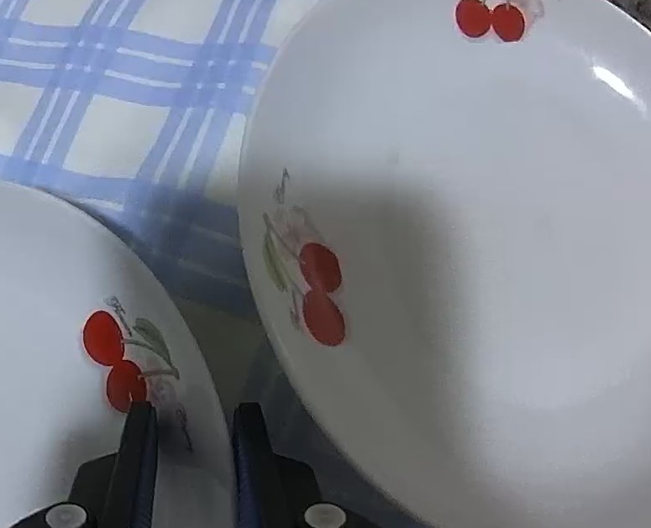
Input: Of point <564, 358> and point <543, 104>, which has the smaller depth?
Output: point <564, 358>
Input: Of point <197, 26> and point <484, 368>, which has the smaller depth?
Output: point <484, 368>
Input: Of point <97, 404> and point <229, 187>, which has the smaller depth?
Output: point <97, 404>
